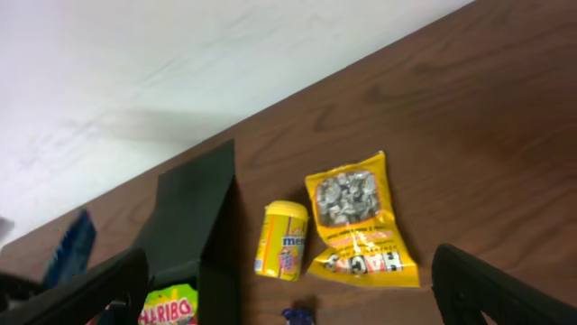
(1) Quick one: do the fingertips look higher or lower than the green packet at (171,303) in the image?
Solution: Higher.
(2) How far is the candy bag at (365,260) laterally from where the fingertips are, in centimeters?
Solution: Right by 8.6 cm.
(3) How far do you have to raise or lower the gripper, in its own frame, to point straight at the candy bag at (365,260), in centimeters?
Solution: Down by 16.0 cm.
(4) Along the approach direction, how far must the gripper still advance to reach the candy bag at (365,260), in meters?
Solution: 0.174 m.
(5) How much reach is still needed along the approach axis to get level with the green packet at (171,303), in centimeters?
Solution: 22.3 cm.
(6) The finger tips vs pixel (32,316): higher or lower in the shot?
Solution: Higher.
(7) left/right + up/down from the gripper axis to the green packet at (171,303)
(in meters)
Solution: Left by 0.166 m / down by 0.290 m.
